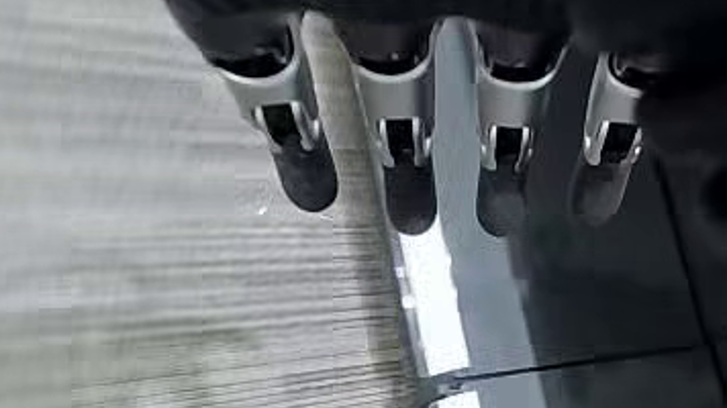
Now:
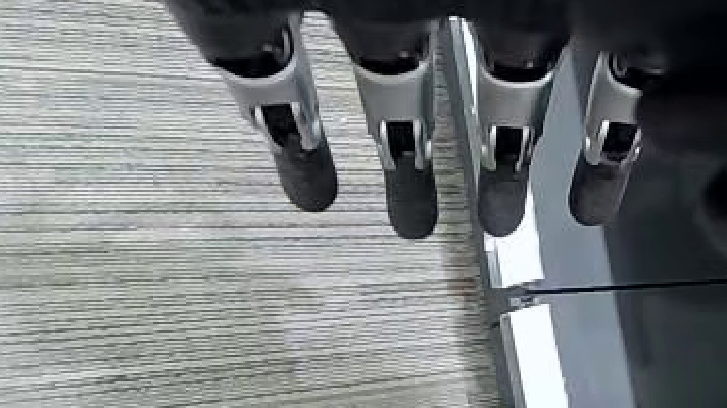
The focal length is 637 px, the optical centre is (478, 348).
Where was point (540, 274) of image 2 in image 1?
[466, 362]
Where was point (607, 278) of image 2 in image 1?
[530, 360]
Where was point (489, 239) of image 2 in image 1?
[412, 330]
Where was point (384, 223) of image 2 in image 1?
[305, 312]
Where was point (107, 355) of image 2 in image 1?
out of view
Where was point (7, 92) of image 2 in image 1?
out of view
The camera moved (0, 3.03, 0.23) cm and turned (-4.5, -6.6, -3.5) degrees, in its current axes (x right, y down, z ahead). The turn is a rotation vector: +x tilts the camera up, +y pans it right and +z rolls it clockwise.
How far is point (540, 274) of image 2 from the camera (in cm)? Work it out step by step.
Same point in image 1: (466, 362)
Lens distortion: small
With the camera's turn undone = (466, 362) rotated by (4.5, 6.6, 3.5) degrees = (540, 313)
Parallax in y = 313 − 274 = 39 px
Pixels from centre = 313 − 348 = -35 px
Depth = (focal length × move down − pixels from centre × move ahead) ÷ parallax = (637 × 3.03 − (-35) × 0.23) ÷ 39 = (1930.11 − (-8.05)) ÷ 39 = 1938.16 ÷ 39 = 49.7 cm
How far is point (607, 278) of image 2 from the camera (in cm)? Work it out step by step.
Same point in image 1: (530, 360)
Lens distortion: small
With the camera's turn undone = (530, 360) rotated by (4.5, 6.6, 3.5) degrees = (606, 315)
Parallax in y = 315 − 278 = 37 px
Pixels from centre = 315 − 348 = -33 px
Depth = (focal length × move down − pixels from centre × move ahead) ÷ parallax = (637 × 3.03 − (-33) × 0.23) ÷ 37 = (1930.11 − (-7.59)) ÷ 37 = 1937.7 ÷ 37 = 52.4 cm
